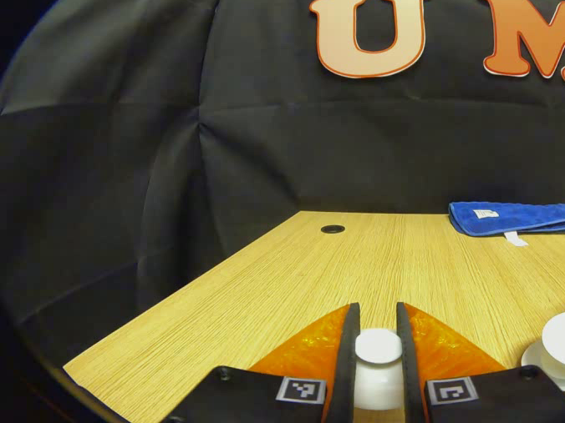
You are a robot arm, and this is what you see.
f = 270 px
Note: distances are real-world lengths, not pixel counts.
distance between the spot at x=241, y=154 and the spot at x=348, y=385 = 73.4 centimetres
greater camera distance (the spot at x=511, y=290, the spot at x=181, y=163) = the spot at x=181, y=163
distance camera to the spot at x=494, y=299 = 24.5 centimetres
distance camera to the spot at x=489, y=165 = 48.5 centimetres
